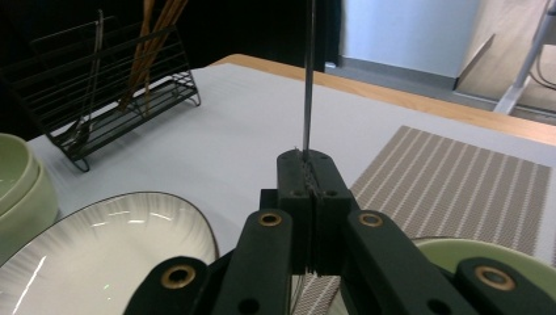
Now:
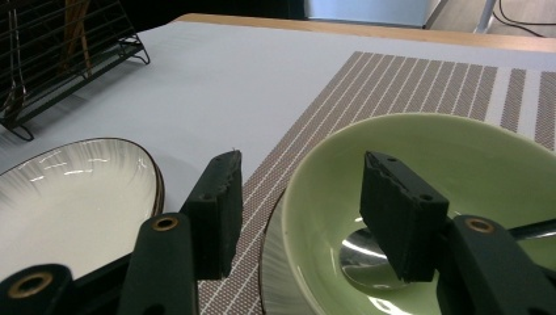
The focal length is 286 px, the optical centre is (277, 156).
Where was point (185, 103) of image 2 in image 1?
[234, 155]
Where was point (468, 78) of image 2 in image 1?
[521, 174]
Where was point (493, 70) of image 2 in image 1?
[546, 169]
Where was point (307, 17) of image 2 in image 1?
[341, 56]
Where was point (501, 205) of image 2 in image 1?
out of view
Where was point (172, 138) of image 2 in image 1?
[221, 193]
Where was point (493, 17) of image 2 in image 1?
[530, 78]
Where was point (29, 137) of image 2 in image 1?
[86, 168]
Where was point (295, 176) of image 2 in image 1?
hidden
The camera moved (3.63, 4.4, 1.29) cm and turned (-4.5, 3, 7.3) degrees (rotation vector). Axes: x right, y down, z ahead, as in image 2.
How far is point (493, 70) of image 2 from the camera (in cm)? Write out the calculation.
Same point in image 1: (546, 169)
Lens distortion: small
Without the rotation = (546, 169) rotated by (4.5, -3, -7.3) degrees = (518, 115)
Disparity in y = 115 − 70 = 45 px
Pixels from centre = 115 − 156 = -41 px
Depth = (focal length × move down − pixels from centre × move ahead) / disparity = (286 × 4.4 − (-41) × 1.29) / 45 = (1258.4 − (-52.89)) / 45 = 1311.29 / 45 = 29.1 cm
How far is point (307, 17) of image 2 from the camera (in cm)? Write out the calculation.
Same point in image 1: (341, 56)
Lens distortion: small
Without the rotation = (341, 56) rotated by (4.5, -3, -7.3) degrees = (312, 25)
Disparity in y = 25 − 17 = 8 px, too small to triangulate
Depth ≈ 193.4 cm
